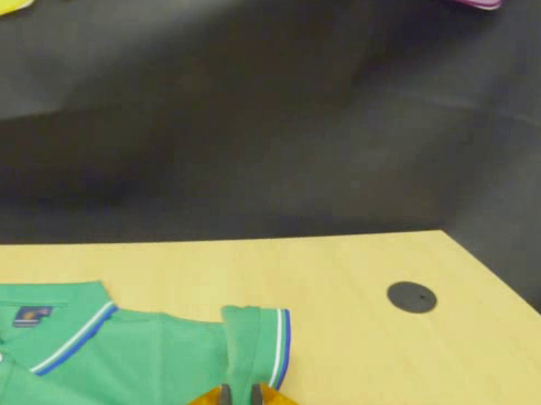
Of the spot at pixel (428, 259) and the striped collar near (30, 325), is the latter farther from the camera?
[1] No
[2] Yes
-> [1]
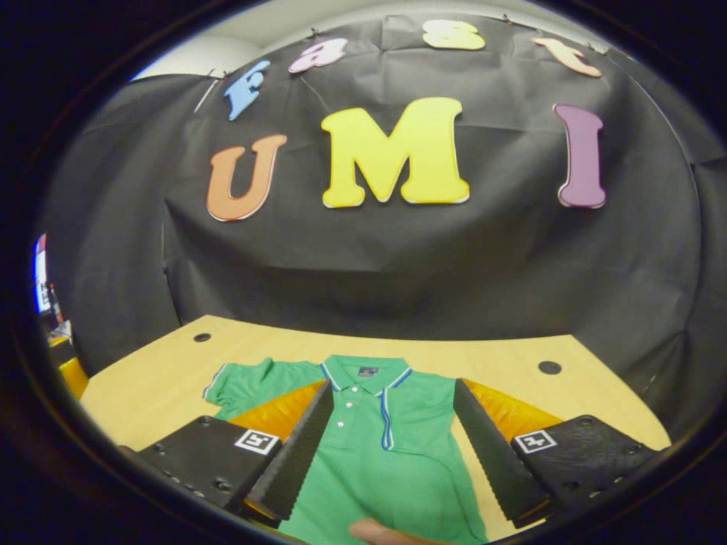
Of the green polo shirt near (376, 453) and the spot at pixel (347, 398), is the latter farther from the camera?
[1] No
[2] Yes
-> [2]
